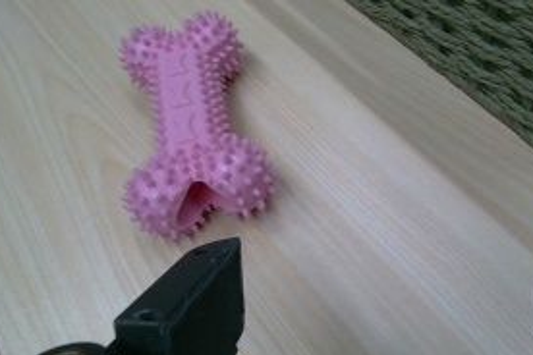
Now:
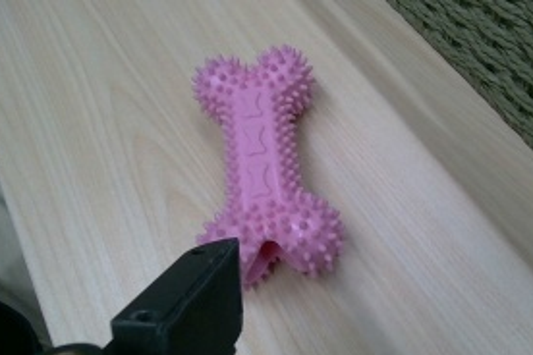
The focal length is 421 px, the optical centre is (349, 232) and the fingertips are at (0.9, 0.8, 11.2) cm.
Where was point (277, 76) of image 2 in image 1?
[200, 37]
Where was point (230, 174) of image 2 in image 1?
[157, 127]
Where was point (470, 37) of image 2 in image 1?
out of view
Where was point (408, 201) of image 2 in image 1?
[340, 144]
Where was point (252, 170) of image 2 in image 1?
[177, 120]
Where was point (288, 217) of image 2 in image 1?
[213, 155]
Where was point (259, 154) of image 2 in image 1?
[184, 106]
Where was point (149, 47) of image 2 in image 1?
[81, 35]
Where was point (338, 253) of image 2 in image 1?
[270, 192]
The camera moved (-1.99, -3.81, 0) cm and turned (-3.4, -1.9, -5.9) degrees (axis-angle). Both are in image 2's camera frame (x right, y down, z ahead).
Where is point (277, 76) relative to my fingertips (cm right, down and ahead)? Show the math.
Same point in image 1: (200, 37)
Lens distortion: small
Corrected for the turn = (200, 37) rotated by (3.4, 1.9, 5.9) degrees = (234, -6)
Disparity in y = -6 - 76 = -82 px
Pixels from centre = -6 - 232 = -238 px
Depth = (focal length * move down - pixels from centre * move ahead) / disparity = (421 * (-3.81) - (-238) * 0) / (-82) = (-1604.01 - 0) / (-82) = -1604.01 / (-82) = 19.6 cm
Right of the camera = (x - centre x) * depth / focal length = (277 - 349) * 19.6 / 421 = -3.4 cm
Down from the camera = (y - centre y) * depth / focal length = (76 - 232) * 19.6 / 421 = -7.3 cm
From the fingertips = (right, down, depth) - fingertips = (-3.4, -7.3, 19.6) - (0.9, 0.8, 11.2) = (-4.3, -8.1, 8.4) cm
If I closed now, would that point be between the fingertips? no
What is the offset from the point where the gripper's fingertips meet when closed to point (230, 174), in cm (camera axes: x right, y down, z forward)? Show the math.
Same point in image 1: (157, 127)
Lens distortion: small
Corrected for the turn = (157, 127) rotated by (3.4, 1.9, 5.9) degrees = (183, 83)
Disparity in y = 83 - 174 = -91 px
Pixels from centre = 83 - 232 = -149 px
Depth = (focal length * move down - pixels from centre * move ahead) / disparity = (421 * (-3.81) - (-149) * 0) / (-91) = (-1604.01 - 0) / (-91) = -1604.01 / (-91) = 17.6 cm
Right of the camera = (x - centre x) * depth / focal length = (230 - 349) * 17.6 / 421 = -5.0 cm
Down from the camera = (y - centre y) * depth / focal length = (174 - 232) * 17.6 / 421 = -2.4 cm
From the fingertips = (right, down, depth) - fingertips = (-5.0, -2.4, 17.6) - (0.9, 0.8, 11.2) = (-5.9, -3.2, 6.4) cm
If I closed now, would that point be between the fingertips? no
